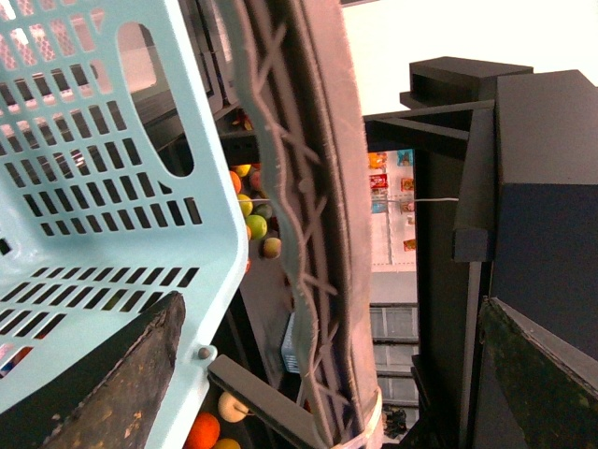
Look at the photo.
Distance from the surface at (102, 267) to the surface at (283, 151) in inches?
11.2 in
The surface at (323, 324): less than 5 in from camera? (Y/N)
Y
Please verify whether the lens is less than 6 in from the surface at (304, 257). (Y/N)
Y
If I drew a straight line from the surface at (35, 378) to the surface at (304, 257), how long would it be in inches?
8.9 in
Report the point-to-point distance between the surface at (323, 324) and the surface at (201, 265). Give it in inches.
8.2 in
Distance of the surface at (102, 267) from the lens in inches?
12.0 in
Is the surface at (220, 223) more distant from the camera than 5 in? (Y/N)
Y
